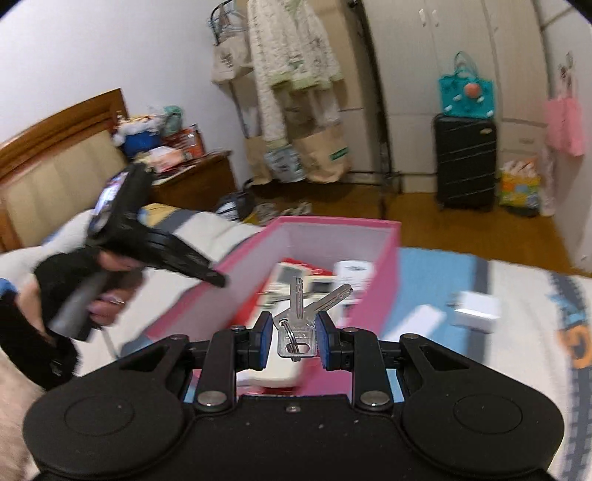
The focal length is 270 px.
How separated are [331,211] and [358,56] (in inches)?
41.31

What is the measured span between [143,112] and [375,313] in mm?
1541

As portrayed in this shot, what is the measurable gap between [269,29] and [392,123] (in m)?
0.88

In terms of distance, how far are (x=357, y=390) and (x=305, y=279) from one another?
0.37 meters

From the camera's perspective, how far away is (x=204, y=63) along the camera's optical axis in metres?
1.42

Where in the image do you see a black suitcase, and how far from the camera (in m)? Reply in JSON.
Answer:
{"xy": [464, 159], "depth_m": 1.167}

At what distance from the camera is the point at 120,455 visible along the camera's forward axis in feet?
0.11

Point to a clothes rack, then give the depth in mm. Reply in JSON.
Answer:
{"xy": [238, 110], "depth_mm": 1734}

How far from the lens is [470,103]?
99.6cm

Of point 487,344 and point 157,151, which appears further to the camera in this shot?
point 157,151

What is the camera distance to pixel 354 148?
1719mm

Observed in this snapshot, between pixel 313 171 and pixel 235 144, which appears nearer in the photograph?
pixel 313 171

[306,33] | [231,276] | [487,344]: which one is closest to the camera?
[487,344]

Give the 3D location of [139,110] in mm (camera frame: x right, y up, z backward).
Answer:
(-831, 801, -1175)

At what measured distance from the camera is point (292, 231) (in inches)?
18.19

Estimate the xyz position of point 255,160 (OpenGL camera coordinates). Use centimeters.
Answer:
(-24.6, 65.8, -176.1)

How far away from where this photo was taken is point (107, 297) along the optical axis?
0.738 ft

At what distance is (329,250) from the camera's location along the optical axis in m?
0.44

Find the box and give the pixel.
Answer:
(373, 266)

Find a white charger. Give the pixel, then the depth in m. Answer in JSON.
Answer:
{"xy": [476, 306], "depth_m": 0.292}

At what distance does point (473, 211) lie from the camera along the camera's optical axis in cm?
131.9

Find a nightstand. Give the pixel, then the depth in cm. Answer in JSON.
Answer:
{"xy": [192, 177], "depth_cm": 117.6}
